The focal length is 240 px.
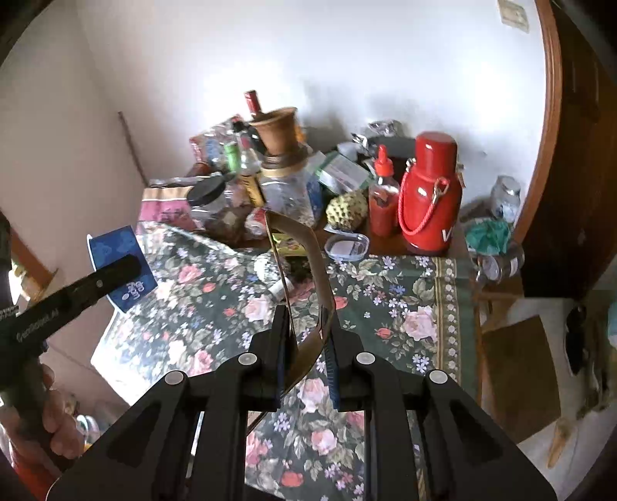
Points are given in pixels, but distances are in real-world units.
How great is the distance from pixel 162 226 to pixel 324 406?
0.525 metres

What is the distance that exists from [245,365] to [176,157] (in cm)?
98.6

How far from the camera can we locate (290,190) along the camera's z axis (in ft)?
1.425

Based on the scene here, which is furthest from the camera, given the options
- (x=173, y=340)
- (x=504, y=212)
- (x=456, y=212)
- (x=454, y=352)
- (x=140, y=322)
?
(x=504, y=212)

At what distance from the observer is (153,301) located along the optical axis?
0.466m

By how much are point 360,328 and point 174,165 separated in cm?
94.2

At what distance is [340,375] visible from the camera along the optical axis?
73mm

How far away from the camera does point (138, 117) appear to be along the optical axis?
2.257 feet

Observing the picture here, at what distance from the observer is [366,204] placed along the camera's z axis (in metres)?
0.447

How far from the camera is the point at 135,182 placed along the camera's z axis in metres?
0.865

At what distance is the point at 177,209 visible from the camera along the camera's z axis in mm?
583

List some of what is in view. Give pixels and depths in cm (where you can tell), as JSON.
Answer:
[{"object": "red flask", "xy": [428, 193], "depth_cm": 30.1}, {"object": "bent brown strip", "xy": [309, 247]}]

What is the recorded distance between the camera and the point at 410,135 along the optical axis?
54.5 centimetres

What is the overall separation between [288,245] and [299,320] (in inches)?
5.32

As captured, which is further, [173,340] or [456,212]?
[173,340]

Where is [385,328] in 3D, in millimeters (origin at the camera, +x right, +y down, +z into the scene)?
(121, 105, 315)

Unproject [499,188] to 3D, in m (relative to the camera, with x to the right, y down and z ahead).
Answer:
(0.590, -0.198, 0.501)

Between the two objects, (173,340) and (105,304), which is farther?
(105,304)
